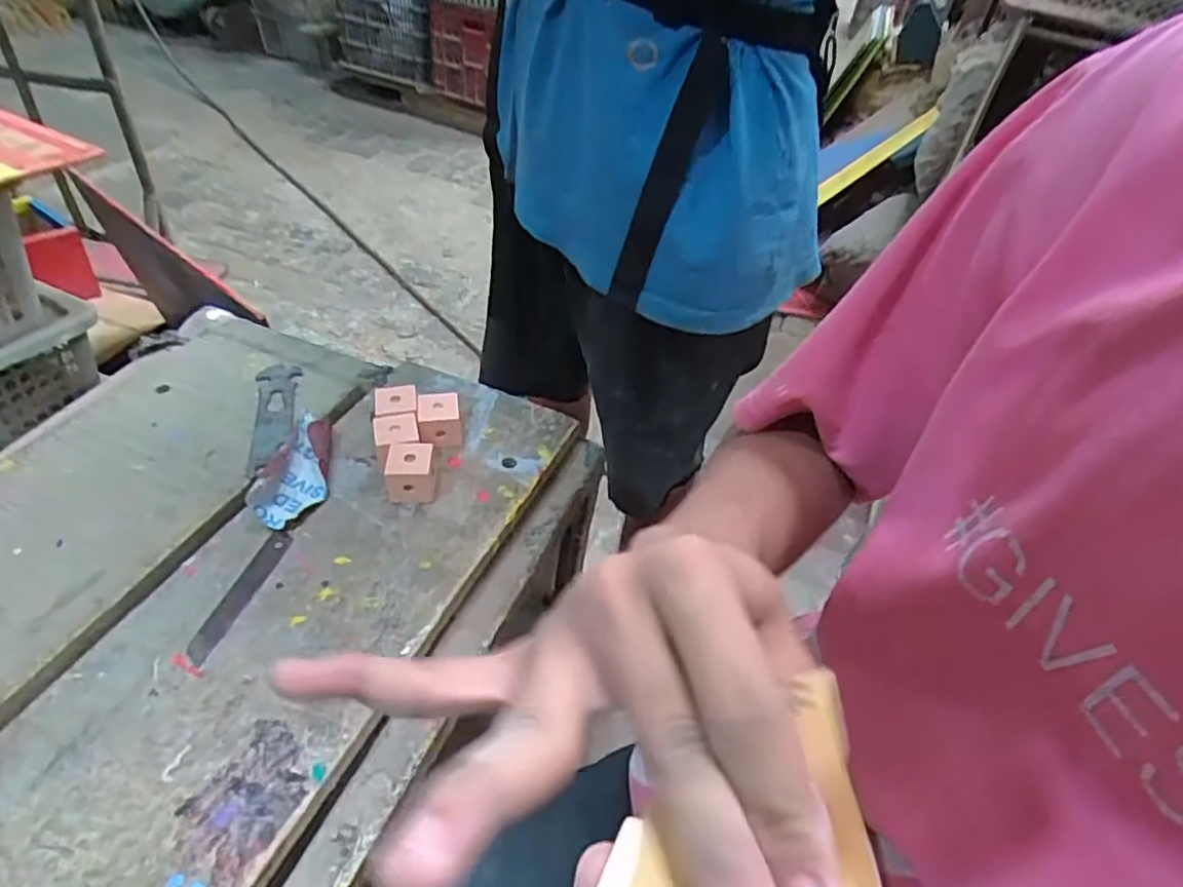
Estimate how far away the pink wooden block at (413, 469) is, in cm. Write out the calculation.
Endpoints: (410, 442), (410, 503)
Physical span: about 4.4 cm
Apparent span = 503 - 442 = 61 px
Focal length: about 690 px
Depth = focal length * physical span / apparent span = 690 * 4.4 / 61 = 49.8 cm
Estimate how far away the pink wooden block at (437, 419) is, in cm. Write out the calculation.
Endpoints: (440, 392), (440, 447)
Physical span: about 4.3 cm
Apparent span = 447 - 392 = 55 px
Depth = focal length * physical span / apparent span = 690 * 4.3 / 55 = 53.9 cm
